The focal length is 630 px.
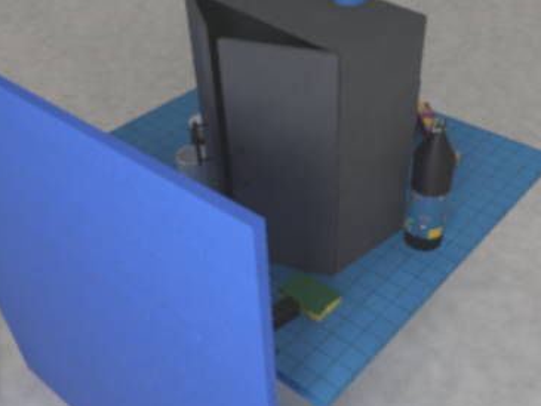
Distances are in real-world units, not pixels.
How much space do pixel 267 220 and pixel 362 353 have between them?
0.336m

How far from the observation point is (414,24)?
114.0cm

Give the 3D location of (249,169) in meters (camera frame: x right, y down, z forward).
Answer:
(-0.041, -0.066, 1.256)

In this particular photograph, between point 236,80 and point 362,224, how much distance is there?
0.418 metres

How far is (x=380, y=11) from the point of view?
46.51 inches

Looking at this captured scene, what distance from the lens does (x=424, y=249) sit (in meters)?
1.404

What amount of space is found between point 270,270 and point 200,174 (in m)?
0.355

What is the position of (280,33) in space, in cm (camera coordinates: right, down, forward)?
(2.5, -40.1, 151.2)

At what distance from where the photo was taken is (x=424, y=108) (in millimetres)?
1809

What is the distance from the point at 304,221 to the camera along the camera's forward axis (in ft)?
4.221

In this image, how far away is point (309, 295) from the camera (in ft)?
4.224

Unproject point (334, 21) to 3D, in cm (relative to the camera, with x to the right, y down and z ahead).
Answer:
(11.6, -32.8, 115.1)

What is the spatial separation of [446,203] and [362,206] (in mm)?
191

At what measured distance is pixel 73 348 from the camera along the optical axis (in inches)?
59.37

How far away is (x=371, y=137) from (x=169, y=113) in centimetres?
89.2

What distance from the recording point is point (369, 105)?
3.820 ft

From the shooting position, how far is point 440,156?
1.260 m
